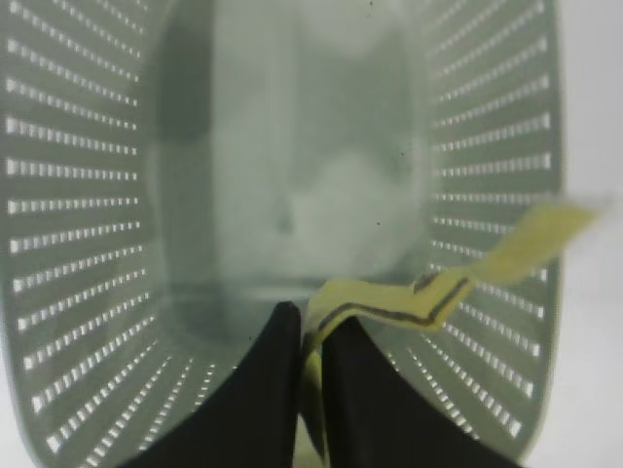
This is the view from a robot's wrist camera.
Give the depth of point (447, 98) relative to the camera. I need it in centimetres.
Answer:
20.3 centimeters
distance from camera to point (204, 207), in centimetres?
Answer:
21.7 centimeters
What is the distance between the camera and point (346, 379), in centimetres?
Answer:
8.3 centimeters
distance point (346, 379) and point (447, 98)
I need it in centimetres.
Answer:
15.2 centimeters
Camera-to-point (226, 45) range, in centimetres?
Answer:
21.5 centimeters
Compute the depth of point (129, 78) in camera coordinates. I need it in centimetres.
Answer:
20.6 centimeters
